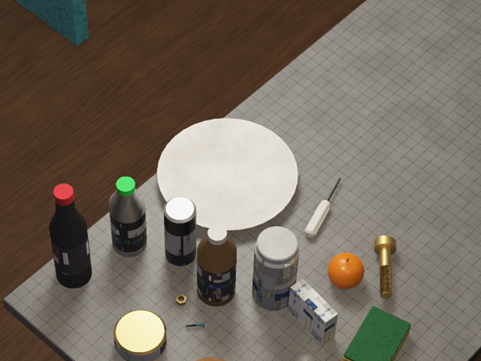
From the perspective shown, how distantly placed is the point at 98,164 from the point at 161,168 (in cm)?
82.6

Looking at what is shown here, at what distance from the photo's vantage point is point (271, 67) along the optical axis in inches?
134.49

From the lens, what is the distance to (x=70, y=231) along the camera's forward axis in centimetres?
217.1

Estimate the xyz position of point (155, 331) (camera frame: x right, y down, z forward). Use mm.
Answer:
(-137, 241, 2205)

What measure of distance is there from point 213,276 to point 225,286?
0.042 meters

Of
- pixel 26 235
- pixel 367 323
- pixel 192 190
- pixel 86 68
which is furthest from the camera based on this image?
pixel 86 68

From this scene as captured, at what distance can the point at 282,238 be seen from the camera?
2.177 meters

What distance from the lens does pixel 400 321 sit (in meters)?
2.233

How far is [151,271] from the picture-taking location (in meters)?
2.315

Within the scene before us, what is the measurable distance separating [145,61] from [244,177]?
105.5 centimetres

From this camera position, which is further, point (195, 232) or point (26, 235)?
point (26, 235)

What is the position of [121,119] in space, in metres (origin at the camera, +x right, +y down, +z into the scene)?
(-0.286, -0.147, 3.304)

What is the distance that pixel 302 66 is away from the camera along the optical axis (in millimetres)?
2601

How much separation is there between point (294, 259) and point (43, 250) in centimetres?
103.9

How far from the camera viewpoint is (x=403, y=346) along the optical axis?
224.0 centimetres

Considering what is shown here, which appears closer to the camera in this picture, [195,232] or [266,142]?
[195,232]

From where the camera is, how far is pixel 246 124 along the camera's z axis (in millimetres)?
2483
